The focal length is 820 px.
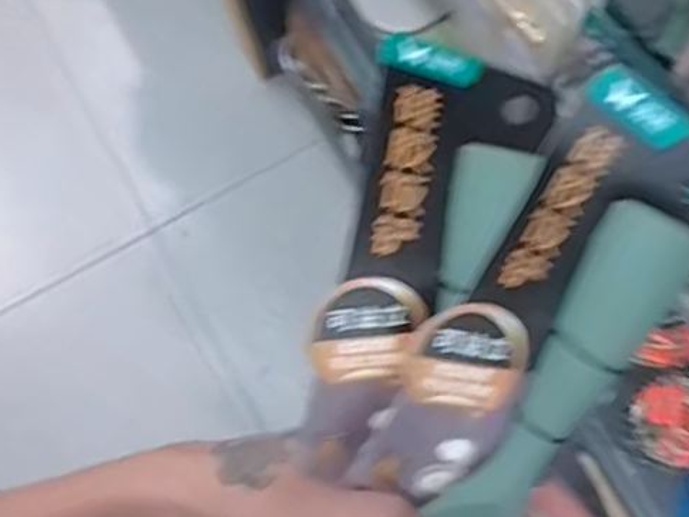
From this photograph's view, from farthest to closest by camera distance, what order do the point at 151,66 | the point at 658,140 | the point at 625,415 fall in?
the point at 151,66 → the point at 625,415 → the point at 658,140

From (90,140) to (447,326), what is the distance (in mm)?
1946

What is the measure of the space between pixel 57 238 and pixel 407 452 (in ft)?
6.614

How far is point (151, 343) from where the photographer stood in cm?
174.5

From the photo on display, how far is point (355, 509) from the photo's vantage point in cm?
28.6

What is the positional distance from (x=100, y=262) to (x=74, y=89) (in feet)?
1.842

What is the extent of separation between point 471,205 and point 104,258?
4.872ft

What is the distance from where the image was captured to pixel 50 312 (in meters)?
1.688

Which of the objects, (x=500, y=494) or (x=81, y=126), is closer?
(x=500, y=494)

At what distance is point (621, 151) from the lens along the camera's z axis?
278 millimetres

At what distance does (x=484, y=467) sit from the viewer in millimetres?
296

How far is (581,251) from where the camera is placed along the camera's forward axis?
0.942ft

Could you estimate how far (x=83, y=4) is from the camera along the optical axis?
1.931 meters

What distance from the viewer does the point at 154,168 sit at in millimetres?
2110

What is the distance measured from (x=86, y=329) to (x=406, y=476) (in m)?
1.522

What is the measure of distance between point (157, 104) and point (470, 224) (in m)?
1.857

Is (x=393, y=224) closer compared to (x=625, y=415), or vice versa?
(x=393, y=224)

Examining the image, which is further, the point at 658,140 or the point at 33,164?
the point at 33,164

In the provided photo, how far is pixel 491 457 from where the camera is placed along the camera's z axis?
29.6 cm

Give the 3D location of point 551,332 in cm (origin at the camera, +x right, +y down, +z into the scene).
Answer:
(7.5, 2.7, 28.9)

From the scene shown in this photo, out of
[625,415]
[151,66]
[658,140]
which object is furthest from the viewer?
[151,66]

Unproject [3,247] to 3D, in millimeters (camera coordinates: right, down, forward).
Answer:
(-856, -23, 2153)

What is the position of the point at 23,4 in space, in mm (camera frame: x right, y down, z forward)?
(-709, -559, 1936)
